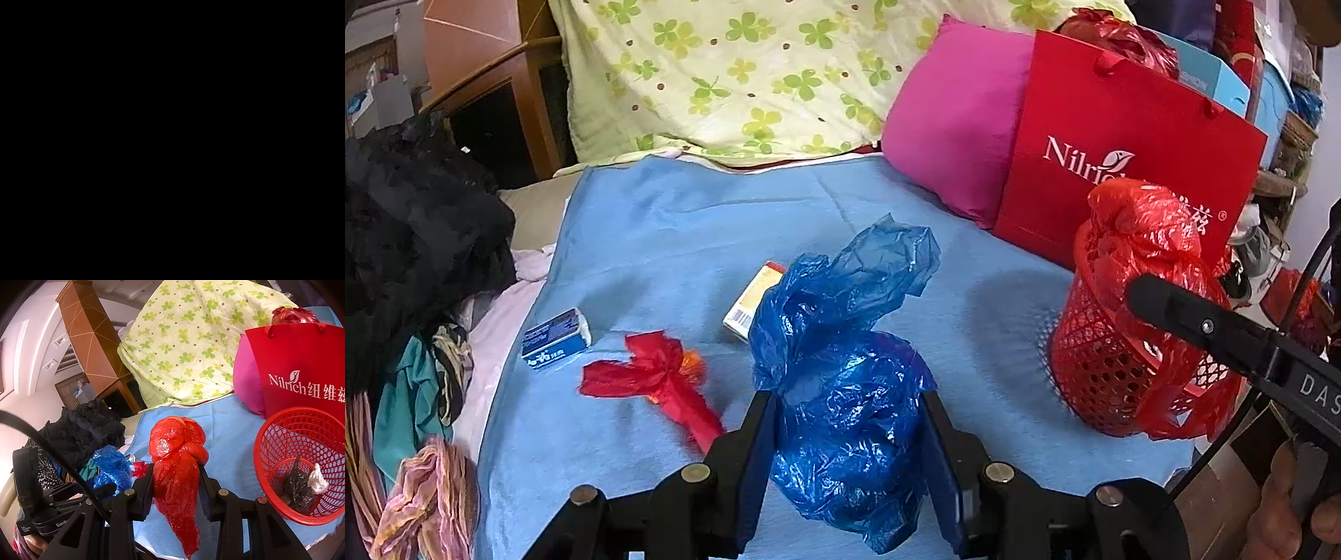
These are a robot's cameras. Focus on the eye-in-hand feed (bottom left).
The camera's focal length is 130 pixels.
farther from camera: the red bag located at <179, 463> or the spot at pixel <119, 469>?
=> The spot at pixel <119, 469> sits farther back.
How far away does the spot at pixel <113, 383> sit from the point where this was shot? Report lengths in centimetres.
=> Looks like 107.3 cm.
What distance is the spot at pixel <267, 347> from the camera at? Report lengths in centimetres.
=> It's about 21.7 cm away.
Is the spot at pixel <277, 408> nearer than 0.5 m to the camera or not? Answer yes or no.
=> Yes
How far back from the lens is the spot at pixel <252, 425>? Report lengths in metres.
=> Looks like 0.428 m.
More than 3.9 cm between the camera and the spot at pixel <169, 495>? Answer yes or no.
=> Yes
